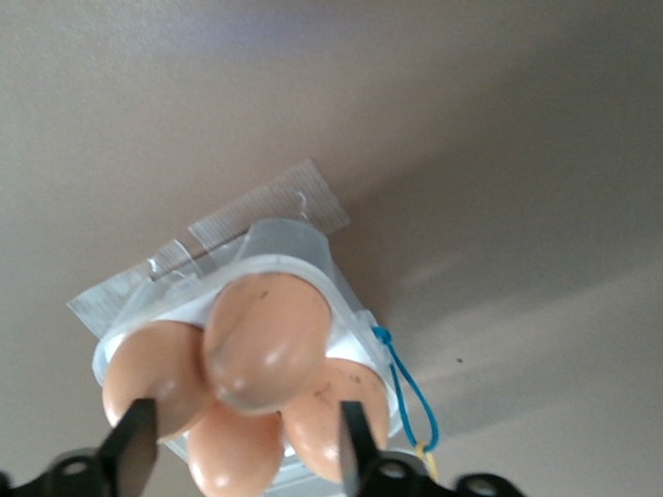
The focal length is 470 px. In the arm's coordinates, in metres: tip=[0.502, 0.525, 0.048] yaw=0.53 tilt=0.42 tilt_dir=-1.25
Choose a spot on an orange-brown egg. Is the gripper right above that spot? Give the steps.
Orange-brown egg: at (158, 364)
Going straight down, the gripper lands at: (267, 323)
Gap right in the picture ~ -0.031 m
Gap up in the picture ~ 0.020 m, ignoring height (the point only appears below the landing spot because of the viewpoint)
Picture right, in the arm's axes = (cos(yaw), sin(yaw)) = (cos(0.53), sin(0.53)) = (0.863, 0.506)
Picture up, in the arm's axes = (-sin(yaw), cos(yaw)) = (-0.506, 0.863)
Move = gap right * picture right + gap up * picture up = -0.031 * (0.863, 0.506) + 0.020 * (-0.506, 0.863) = (-0.037, 0.002) m
Target = tip + move = (0.502, 0.525) + (-0.037, 0.002) = (0.465, 0.527) m
Length of the move = sqrt((-0.037)**2 + 0.002**2) = 0.037 m
Lined up (within 0.02 m)? 0.037 >= 0.02, so no
